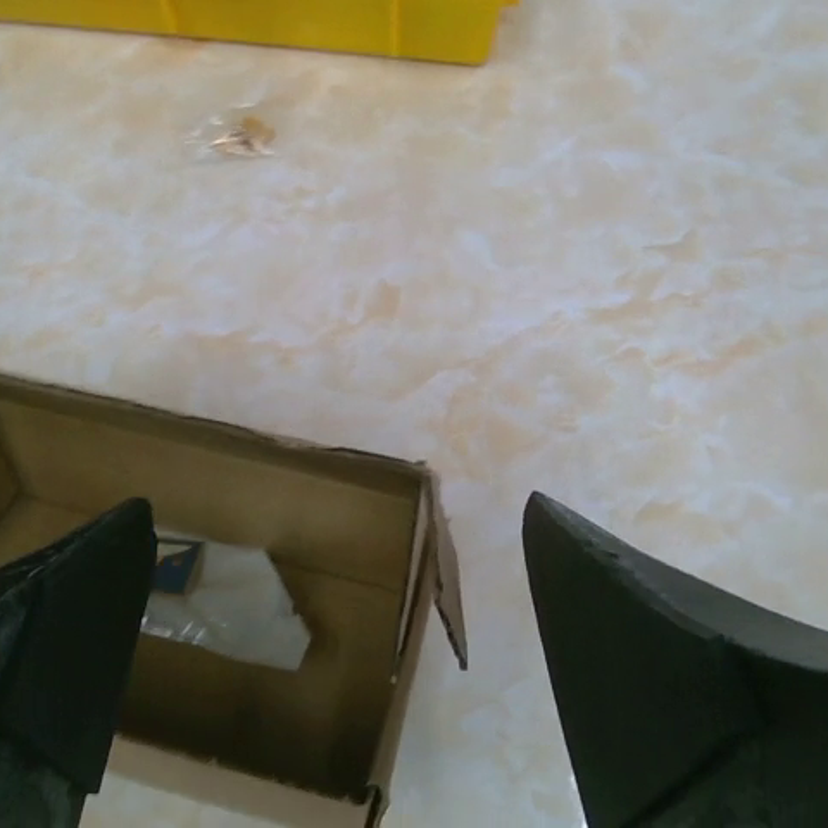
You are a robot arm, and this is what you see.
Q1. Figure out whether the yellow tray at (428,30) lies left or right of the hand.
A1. right

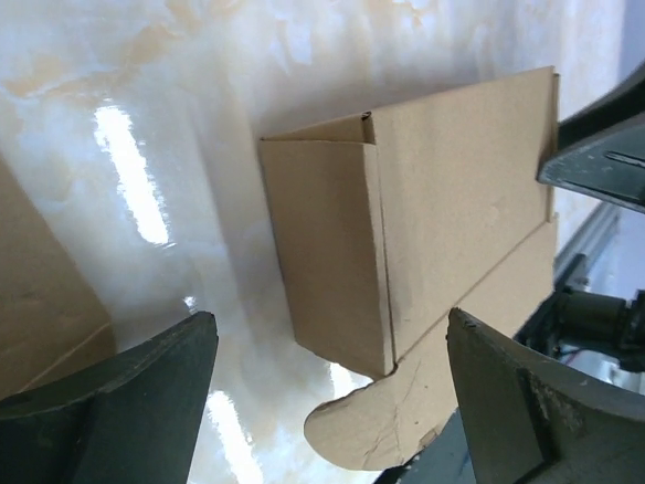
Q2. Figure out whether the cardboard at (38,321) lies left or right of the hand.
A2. left

